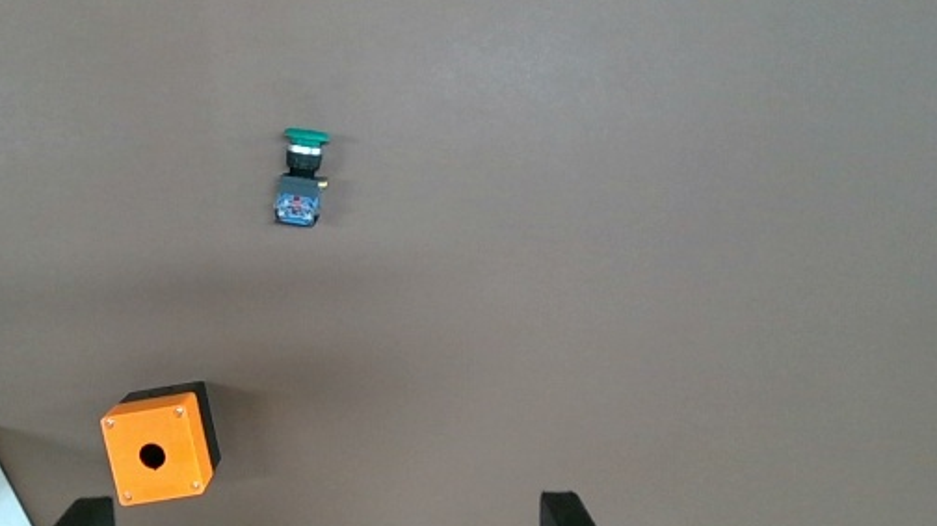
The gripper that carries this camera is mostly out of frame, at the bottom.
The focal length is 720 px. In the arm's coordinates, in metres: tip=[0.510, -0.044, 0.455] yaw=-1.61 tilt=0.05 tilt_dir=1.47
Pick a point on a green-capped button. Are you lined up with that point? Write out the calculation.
Green-capped button: at (300, 179)
Spot straight below the gripper: (384, 253)
Offset right in the image ≈ -0.069 m
Offset up in the image ≈ 0.064 m
Image right, in the arm's axes = (cos(yaw), sin(yaw)) = (cos(-1.61), sin(-1.61)) = (-0.039, -0.999)
Image up, in the arm's axes = (-sin(yaw), cos(yaw)) = (0.999, -0.039)
Move = offset right * image right + offset up * image up = -0.069 * (-0.039, -0.999) + 0.064 * (0.999, -0.039) = (0.067, 0.066) m
Target = tip + move = (0.510, -0.044) + (0.067, 0.066) = (0.577, 0.022) m
Distance to move = sqrt(0.067^2 + 0.066^2) = 0.094 m
Lined up (within 0.02 m)? 0.094 >= 0.02, so no
